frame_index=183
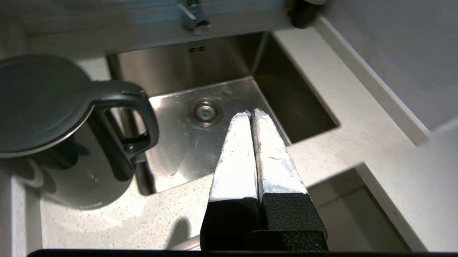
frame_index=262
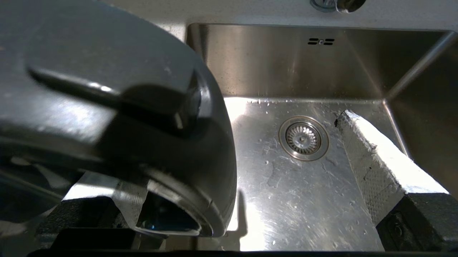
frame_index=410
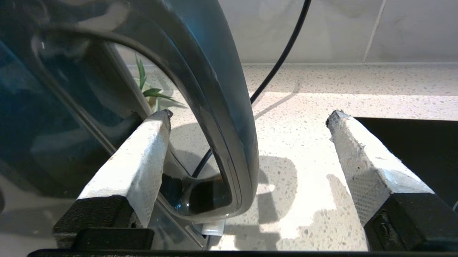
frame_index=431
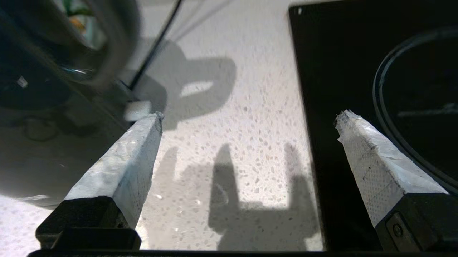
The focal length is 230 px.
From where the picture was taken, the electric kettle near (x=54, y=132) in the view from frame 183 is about 8.9 inches away.
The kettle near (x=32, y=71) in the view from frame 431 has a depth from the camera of 5.0 inches.
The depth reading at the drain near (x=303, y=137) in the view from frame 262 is 21.2 inches.
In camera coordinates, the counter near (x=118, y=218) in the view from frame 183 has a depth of 15.8 inches.
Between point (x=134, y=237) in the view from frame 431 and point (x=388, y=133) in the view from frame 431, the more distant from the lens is point (x=388, y=133) in the view from frame 431.
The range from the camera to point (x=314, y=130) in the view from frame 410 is 12.5 inches.
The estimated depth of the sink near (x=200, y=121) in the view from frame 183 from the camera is 30.9 inches.
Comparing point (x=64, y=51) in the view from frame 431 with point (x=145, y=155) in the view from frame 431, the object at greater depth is point (x=64, y=51) in the view from frame 431.
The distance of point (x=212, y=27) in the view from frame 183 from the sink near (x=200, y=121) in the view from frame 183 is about 11.7 inches.
